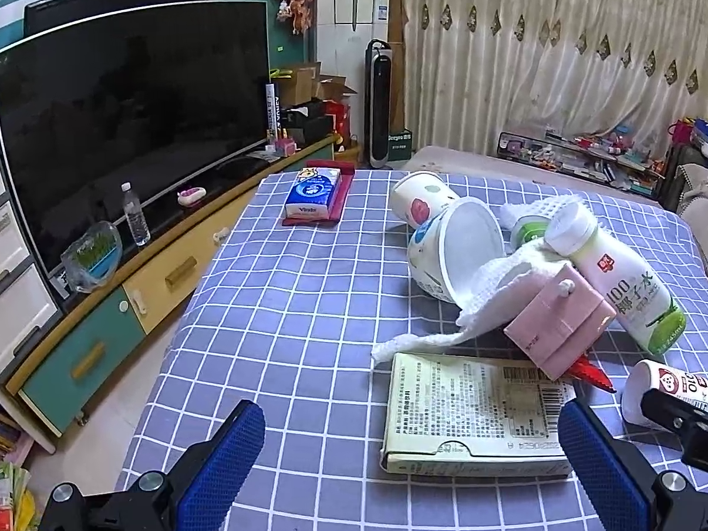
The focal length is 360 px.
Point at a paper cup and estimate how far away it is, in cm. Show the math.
Location: (419, 195)
Edge pixels: (394, 214), (441, 179)
Apparent size = √((441 - 394)² + (214 - 179)²) = 59 px
True size ≈ 6.4 cm
Depth = focal length · true size / apparent size = 360 · 6.4 / 59 = 39.1 cm
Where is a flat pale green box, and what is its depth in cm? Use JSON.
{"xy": [469, 418], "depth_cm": 19.6}
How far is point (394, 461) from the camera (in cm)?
17.9
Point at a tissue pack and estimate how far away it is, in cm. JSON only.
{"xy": [313, 195], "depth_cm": 40.4}
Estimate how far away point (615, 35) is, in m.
1.75
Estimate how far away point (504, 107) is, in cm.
244.1
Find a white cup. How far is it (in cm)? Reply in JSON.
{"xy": [457, 259], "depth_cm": 29.7}
